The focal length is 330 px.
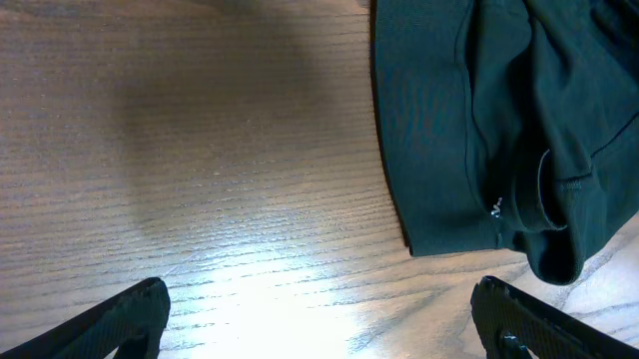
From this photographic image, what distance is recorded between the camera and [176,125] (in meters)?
0.165

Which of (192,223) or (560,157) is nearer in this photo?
(192,223)

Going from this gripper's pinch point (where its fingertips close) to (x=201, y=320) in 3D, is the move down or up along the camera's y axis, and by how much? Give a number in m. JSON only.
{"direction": "down", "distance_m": 0.042}

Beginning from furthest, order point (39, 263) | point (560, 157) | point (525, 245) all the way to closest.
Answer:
point (525, 245)
point (560, 157)
point (39, 263)

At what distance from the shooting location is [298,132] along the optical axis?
184 mm

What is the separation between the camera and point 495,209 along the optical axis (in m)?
0.212

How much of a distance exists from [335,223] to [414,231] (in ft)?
0.172

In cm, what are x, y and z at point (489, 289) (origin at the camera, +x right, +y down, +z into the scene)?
(4.5, 3.0, 8.7)

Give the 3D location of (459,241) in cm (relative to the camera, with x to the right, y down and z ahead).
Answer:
(9.1, 4.1, 21.2)

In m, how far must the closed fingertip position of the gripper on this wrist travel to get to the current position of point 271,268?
0.094

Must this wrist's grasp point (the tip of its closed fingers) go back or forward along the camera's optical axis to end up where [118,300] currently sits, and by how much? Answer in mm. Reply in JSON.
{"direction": "back", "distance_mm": 20}

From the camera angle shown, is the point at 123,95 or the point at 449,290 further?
the point at 449,290

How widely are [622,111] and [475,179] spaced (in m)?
0.128

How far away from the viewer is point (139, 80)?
0.159 meters

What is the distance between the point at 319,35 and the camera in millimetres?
185

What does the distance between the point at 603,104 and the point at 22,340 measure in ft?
1.212

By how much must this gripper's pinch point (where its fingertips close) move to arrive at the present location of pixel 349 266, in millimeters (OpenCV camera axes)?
(18, 19, 102)

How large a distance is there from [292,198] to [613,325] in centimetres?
29.8

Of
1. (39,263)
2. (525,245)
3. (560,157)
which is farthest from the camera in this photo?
(525,245)

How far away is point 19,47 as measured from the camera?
14.5cm

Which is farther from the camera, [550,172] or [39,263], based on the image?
[550,172]

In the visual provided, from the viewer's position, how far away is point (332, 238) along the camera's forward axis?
7.60 inches

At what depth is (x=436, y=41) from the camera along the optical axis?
0.203m

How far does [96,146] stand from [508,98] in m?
0.241

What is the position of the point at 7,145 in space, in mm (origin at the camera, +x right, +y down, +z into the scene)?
(-142, -16, 145)

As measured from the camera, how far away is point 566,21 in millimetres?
218

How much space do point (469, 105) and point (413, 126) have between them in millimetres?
43
